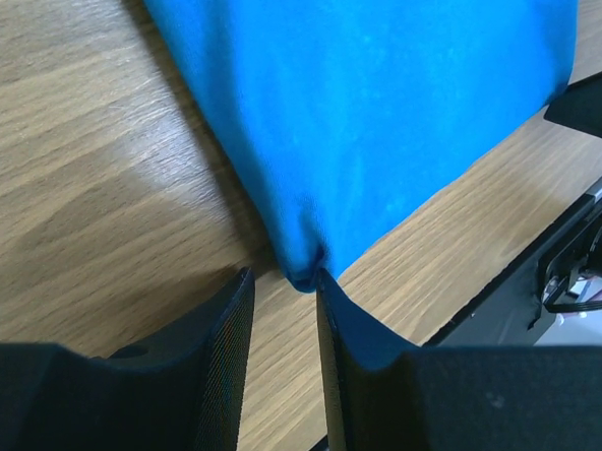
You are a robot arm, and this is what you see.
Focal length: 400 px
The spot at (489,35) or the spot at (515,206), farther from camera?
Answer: The spot at (515,206).
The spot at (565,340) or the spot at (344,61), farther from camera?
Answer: The spot at (565,340).
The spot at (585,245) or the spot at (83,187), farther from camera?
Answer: The spot at (585,245).
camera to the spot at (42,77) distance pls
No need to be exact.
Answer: 4 inches.
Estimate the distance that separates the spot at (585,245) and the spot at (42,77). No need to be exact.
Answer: 18 inches.
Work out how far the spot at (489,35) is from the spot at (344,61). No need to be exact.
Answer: 3 inches.
